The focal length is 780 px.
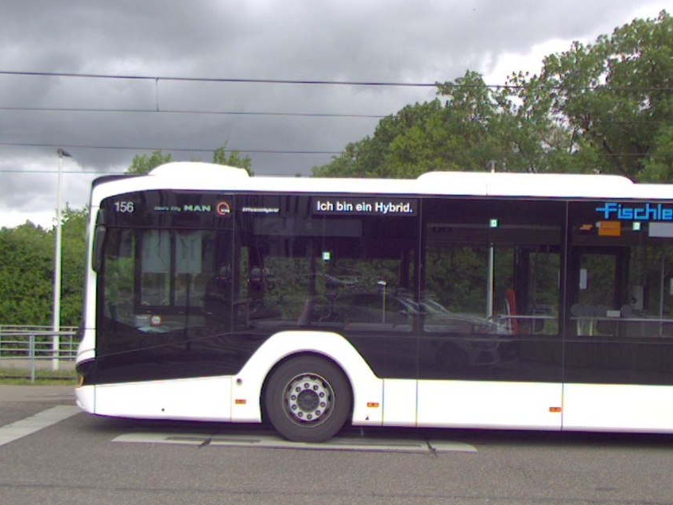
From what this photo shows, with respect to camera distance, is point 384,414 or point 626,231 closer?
point 384,414

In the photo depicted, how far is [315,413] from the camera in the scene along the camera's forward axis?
8.76 m

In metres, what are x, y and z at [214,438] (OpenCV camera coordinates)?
(-1.36, 1.98, 8.57)

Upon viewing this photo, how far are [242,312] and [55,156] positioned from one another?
10.4m

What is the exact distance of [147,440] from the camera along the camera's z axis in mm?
8410

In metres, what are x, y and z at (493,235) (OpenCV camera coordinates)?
(2.14, -0.22, 10.76)

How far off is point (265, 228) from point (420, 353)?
217cm

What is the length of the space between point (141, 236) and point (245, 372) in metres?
1.86

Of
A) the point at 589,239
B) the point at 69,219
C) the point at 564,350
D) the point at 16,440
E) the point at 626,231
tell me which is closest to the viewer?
the point at 16,440

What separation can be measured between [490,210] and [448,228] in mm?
2024

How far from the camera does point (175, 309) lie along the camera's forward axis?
28.5ft

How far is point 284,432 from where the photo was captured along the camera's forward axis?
8714 mm

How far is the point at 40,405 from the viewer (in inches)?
423

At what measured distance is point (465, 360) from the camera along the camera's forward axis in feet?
28.4

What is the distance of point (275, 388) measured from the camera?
872cm

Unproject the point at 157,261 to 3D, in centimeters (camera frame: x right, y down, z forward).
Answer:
(-205, 10, 895)

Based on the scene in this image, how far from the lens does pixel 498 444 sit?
28.4 feet

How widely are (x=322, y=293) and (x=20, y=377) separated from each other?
7.42m

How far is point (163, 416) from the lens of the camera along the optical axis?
345 inches

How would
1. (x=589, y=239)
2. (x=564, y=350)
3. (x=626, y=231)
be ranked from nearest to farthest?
1. (x=564, y=350)
2. (x=589, y=239)
3. (x=626, y=231)

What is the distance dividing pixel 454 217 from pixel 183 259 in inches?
122

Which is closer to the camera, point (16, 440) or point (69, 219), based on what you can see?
point (16, 440)
